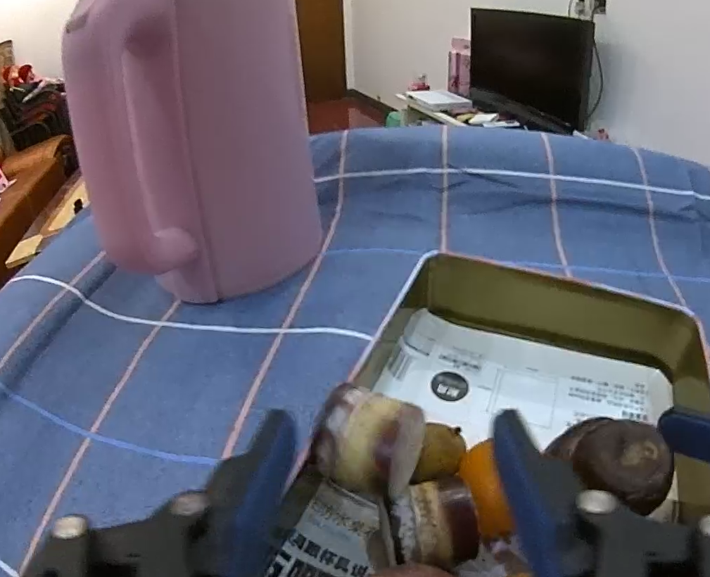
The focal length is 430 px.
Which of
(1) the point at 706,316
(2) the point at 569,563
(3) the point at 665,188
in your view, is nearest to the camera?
(2) the point at 569,563

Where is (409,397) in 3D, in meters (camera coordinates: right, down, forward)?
(0.025, 0.051, 0.196)

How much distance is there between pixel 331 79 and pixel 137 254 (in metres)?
4.392

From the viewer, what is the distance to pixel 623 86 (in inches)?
48.59

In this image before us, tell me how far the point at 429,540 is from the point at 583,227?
27.9cm

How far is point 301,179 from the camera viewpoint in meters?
0.290

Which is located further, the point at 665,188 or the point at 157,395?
the point at 665,188

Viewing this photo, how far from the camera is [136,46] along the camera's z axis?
176 millimetres

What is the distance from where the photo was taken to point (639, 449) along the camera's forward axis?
0.365 ft

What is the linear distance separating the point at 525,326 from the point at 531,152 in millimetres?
182

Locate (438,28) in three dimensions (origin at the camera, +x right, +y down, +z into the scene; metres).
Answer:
(0.495, -1.670, 2.347)

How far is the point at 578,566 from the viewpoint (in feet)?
0.178

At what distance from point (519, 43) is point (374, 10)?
222.9cm

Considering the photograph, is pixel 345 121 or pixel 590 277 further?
pixel 345 121

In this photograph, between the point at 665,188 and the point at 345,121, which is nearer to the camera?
the point at 665,188

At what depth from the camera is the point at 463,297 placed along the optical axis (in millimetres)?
226

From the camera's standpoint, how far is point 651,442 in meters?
0.113

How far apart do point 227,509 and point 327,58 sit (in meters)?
4.497

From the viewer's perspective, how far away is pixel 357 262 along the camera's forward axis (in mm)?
304

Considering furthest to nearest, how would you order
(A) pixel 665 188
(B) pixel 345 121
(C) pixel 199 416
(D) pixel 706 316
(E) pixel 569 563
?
(B) pixel 345 121 > (A) pixel 665 188 > (D) pixel 706 316 > (C) pixel 199 416 > (E) pixel 569 563

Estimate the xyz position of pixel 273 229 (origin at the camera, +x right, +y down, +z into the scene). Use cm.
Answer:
(-5.4, -3.9, 27.8)

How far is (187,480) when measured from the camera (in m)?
0.167

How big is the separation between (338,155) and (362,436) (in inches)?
11.63
